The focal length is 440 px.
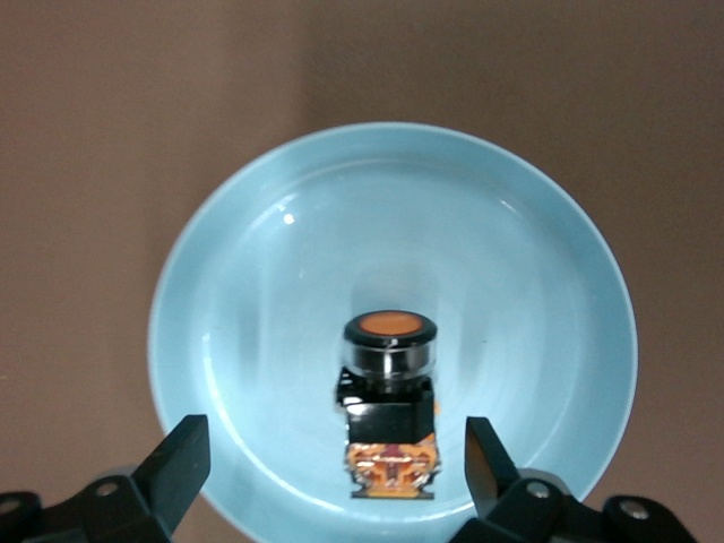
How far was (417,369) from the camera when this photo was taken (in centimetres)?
15.7

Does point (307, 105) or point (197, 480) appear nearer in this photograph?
point (197, 480)

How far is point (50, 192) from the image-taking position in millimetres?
183

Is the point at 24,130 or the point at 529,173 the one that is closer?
the point at 529,173

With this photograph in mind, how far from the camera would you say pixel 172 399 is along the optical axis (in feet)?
0.589

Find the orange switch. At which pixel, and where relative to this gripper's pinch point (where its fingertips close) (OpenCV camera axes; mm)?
(389, 395), offset (19, -19, -6)

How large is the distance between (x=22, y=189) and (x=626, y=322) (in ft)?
0.814

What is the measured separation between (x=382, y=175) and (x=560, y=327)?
0.091 metres

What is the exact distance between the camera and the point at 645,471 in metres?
0.188

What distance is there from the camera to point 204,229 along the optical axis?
16.7 cm

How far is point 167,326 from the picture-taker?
0.575ft

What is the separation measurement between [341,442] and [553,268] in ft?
0.368

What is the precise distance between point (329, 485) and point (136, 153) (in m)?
0.162

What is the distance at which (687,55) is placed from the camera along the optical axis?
0.517 ft

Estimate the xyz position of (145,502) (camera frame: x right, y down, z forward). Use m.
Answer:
(-0.055, 0.056, 0.108)

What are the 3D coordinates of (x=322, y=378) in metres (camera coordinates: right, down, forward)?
(-0.018, 0.042, 0.182)

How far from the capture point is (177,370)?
0.179m

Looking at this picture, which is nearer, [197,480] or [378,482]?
[197,480]
